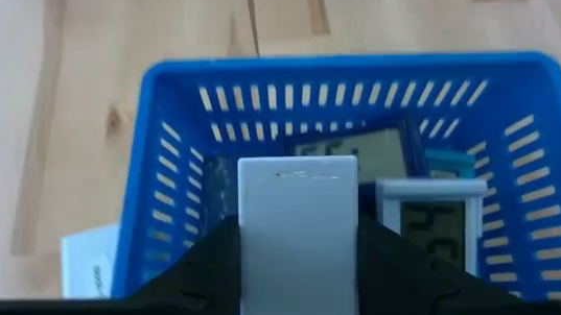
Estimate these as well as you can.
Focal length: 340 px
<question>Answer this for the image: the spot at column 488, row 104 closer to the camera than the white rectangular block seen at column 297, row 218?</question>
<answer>no</answer>
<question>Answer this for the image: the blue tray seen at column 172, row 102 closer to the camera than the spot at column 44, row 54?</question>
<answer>yes</answer>
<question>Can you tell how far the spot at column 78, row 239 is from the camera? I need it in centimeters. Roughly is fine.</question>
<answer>Approximately 14 cm.</answer>
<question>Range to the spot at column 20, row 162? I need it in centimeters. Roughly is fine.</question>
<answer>It's about 18 cm away.</answer>
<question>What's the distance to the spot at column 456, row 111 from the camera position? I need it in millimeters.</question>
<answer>Looks like 150 mm.</answer>
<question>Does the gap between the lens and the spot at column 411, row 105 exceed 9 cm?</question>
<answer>yes</answer>
